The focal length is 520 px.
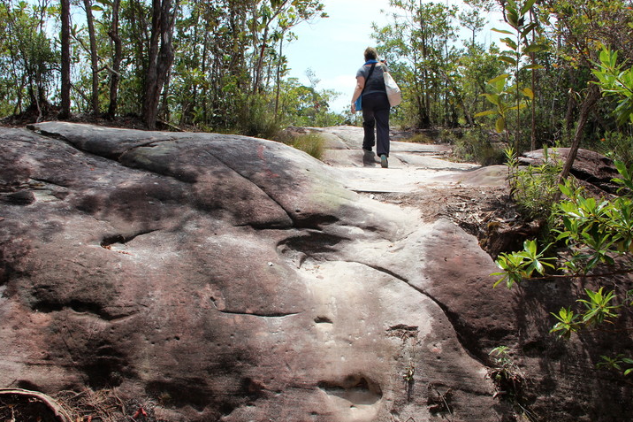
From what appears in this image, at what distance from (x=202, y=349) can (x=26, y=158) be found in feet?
7.84

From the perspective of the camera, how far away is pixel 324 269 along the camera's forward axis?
3.94m

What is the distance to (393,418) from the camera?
303 centimetres

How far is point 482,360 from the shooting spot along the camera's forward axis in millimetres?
3320

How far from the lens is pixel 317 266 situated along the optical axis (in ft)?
13.0

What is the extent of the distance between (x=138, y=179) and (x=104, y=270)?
3.80 feet

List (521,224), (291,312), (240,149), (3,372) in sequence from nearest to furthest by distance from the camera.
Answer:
1. (3,372)
2. (291,312)
3. (521,224)
4. (240,149)

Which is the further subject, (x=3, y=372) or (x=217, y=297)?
(x=217, y=297)

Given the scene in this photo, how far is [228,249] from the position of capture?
3.82 metres

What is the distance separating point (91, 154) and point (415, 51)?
11.6 meters

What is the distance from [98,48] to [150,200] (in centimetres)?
1024

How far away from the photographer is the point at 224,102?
369 inches

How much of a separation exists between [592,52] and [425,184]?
2.30 metres

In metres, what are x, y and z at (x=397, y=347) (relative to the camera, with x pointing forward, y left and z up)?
(3.32, -0.52, -0.88)

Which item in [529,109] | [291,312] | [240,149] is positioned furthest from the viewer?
[529,109]

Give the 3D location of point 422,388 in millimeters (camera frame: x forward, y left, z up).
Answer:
(3138, -650, -1093)

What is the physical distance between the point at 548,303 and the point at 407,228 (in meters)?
1.27

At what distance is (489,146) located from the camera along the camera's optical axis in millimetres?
9298

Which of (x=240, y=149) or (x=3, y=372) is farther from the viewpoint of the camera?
(x=240, y=149)

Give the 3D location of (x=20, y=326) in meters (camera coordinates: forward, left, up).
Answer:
(3.12, 1.75, -0.68)

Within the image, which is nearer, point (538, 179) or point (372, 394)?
point (372, 394)

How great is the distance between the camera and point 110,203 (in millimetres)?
4098

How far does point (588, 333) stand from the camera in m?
3.36
